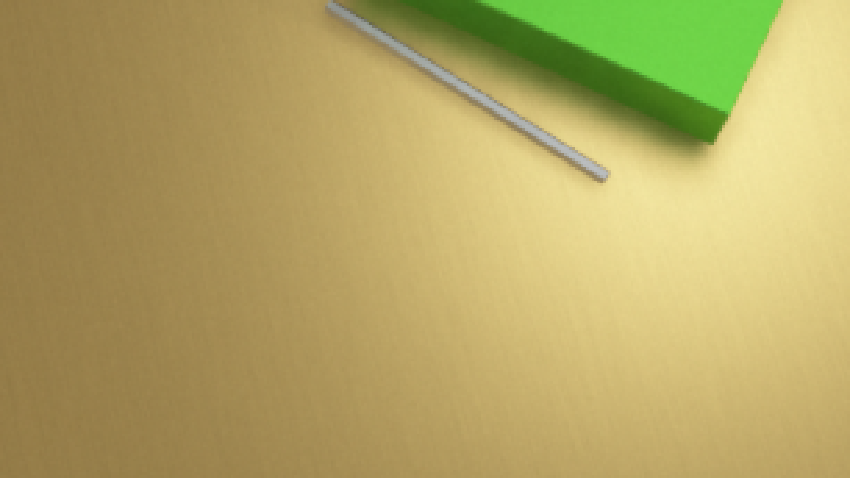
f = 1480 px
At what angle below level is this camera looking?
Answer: 77°
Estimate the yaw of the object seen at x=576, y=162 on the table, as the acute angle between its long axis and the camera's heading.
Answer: 52°
